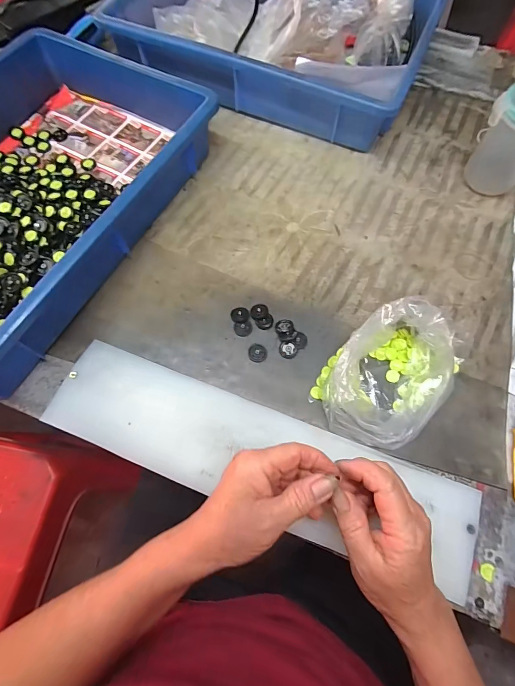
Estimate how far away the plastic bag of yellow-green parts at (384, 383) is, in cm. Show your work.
Opposite edges: (439, 309), (330, 430)
True span ≈ 15.7 cm
Apparent span = √((439 - 330)² + (430 - 309)²) = 163 px
Focal length ≈ 350 px
Depth = focal length × true span / apparent span = 350 × 15.7 / 163 = 33.7 cm
